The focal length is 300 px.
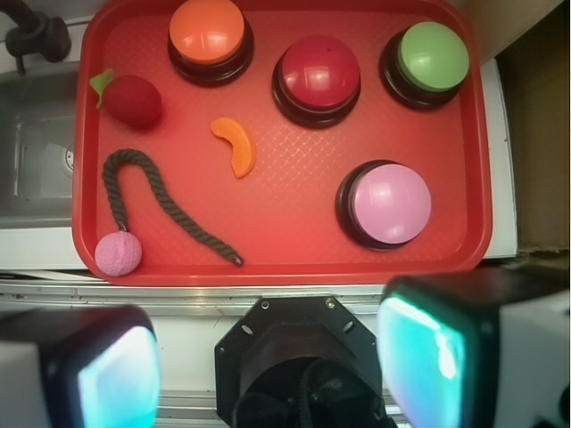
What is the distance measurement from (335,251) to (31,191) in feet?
1.053

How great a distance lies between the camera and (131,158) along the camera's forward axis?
0.925 feet

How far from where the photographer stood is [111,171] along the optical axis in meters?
0.280

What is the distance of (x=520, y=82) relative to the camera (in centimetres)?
29.4

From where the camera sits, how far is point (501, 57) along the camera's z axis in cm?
30.9

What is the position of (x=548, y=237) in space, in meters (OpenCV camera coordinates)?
(0.280, 0.020, 0.271)

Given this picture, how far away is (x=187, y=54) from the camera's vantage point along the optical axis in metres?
0.264

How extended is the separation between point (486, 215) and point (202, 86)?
31.0 centimetres

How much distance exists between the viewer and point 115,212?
0.913 feet

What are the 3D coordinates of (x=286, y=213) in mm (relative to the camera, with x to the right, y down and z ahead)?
(15, -5, 288)

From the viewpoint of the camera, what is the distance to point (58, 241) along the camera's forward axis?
0.289m

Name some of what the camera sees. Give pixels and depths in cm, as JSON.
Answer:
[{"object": "tray", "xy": [285, 259], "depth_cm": 28.6}]

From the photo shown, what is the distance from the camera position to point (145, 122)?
27.8 centimetres

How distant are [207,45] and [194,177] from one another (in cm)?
12.2

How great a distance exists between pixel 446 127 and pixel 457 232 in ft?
0.355
